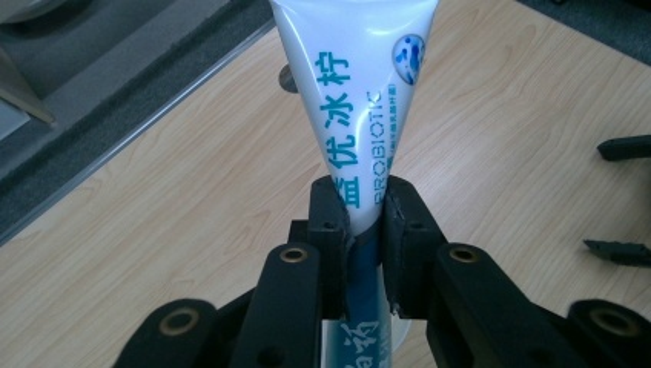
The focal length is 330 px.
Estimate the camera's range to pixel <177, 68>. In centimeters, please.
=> ~130 centimeters
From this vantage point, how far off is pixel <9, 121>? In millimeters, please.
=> ~1159 millimeters
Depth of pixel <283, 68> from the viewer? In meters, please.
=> ~0.41 meters
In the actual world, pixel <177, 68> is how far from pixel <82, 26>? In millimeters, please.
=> ~554 millimeters
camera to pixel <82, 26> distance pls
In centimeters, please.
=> ~144 centimeters
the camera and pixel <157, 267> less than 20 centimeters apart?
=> nope
